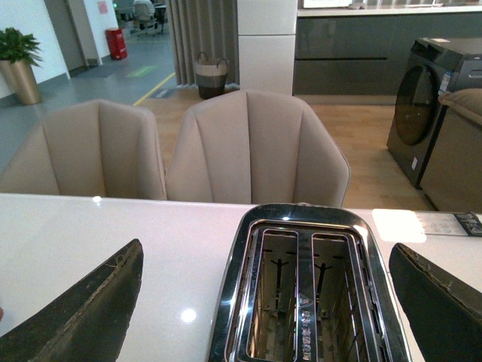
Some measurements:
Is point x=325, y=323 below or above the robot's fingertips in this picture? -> below
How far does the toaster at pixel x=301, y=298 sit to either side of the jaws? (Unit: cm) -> right by 4.4
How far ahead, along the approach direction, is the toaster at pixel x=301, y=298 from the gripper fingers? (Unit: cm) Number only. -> 9.8
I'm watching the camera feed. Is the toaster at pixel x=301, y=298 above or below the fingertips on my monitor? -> below
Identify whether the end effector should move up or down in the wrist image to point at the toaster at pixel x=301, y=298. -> down
